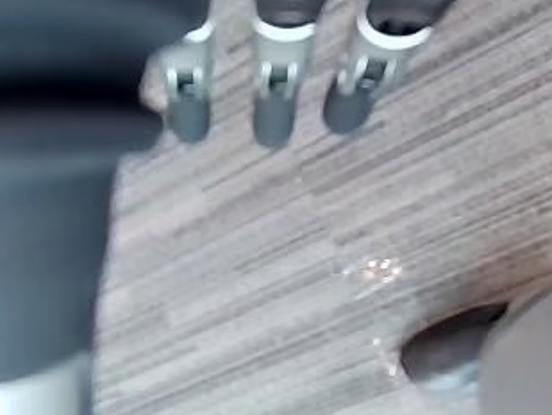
Prompt: Which object, the point at 122,77 or the point at 154,222, has more distance to the camera?
a. the point at 122,77
b. the point at 154,222
Response: b.

Prompt: If I'm looking through this camera, how far away is the point at 227,389?
a. 81 cm
b. 116 cm
c. 57 cm
Response: c.

Prompt: please estimate depth for the point at 463,68
a. 58 cm
b. 41 cm
Response: a.

Prompt: Calculate the distance from the point at 154,222 to the point at 122,77.
a. 56 cm
b. 290 cm
c. 97 cm
d. 168 cm
Response: a.

Prompt: I want to know how far the point at 177,237 is from the camera.
a. 90 cm
b. 60 cm
Response: b.

Prompt: what is distance between the point at 463,68 and the point at 177,237
a. 59 cm
b. 33 cm
Response: b.

Prompt: Camera distance of the point at 451,376?
a. 54 cm
b. 5 cm
c. 25 cm
d. 11 cm
Response: a.

